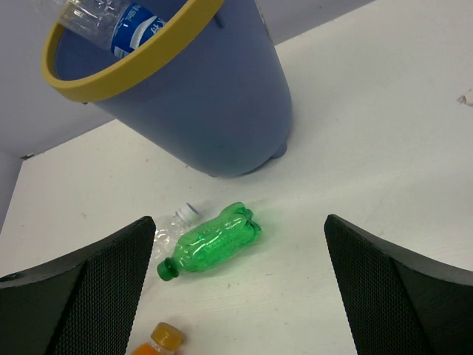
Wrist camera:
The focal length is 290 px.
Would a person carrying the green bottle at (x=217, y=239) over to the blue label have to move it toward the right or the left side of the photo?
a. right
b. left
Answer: b
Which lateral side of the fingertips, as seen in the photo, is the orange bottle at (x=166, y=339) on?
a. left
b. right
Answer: a
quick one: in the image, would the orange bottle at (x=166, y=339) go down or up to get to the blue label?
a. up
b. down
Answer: a
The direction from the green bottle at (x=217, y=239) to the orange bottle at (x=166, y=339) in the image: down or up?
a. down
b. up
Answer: a
